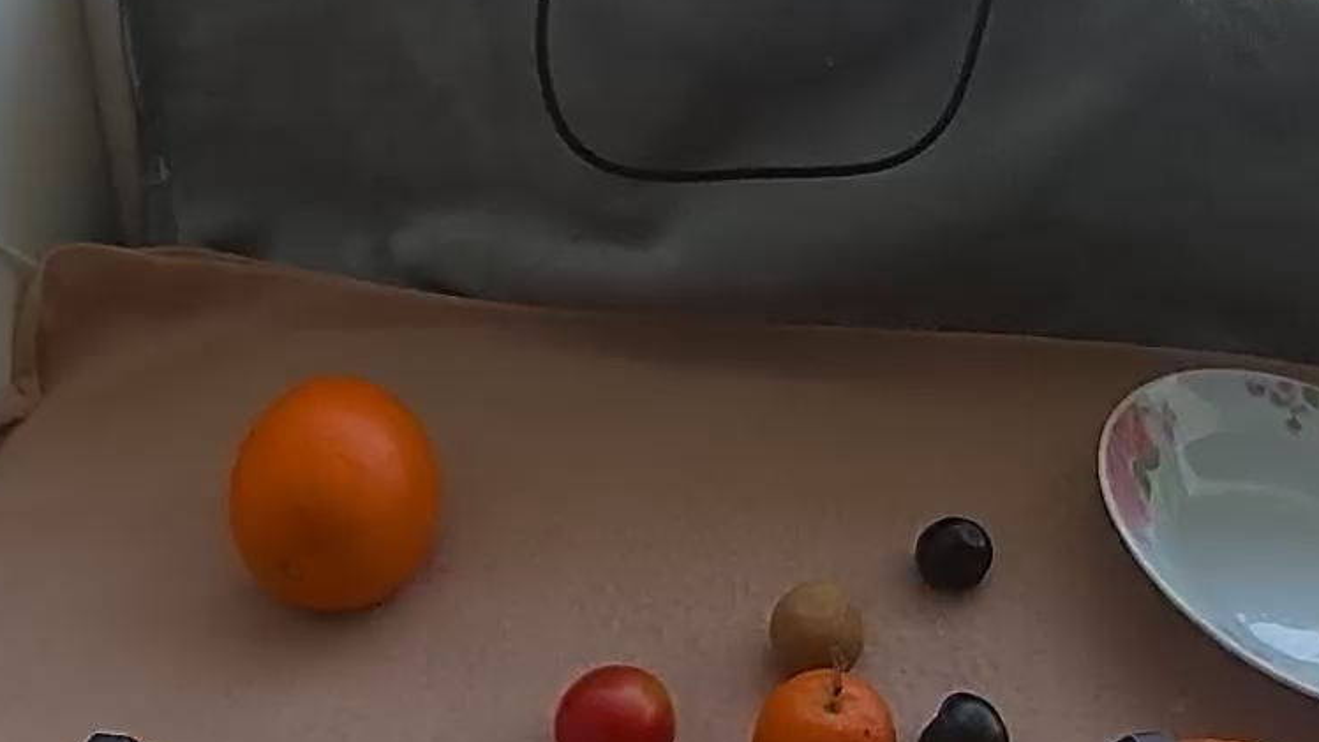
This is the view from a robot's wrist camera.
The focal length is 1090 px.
Query: If a list named the big orange @ (334, 476) as the bulky one and the small red tomato @ (618, 716) as the compact one, would the list contain an error?
Result: no
Query: A tally swapped the sizes of the two items. Which item, the big orange @ (334, 476) or the small red tomato @ (618, 716), did it record as the large one?
Result: the small red tomato
Query: Suppose the small red tomato @ (618, 716) is centered in the frame; which way should the camera turn to center the big orange @ (334, 476) instead, left or right?
Result: left
Query: Looking from the camera, where would a wedge on the big orange @ (334, 476) stop it from drifting sideways into the small red tomato @ (618, 716), right or left?
Result: right
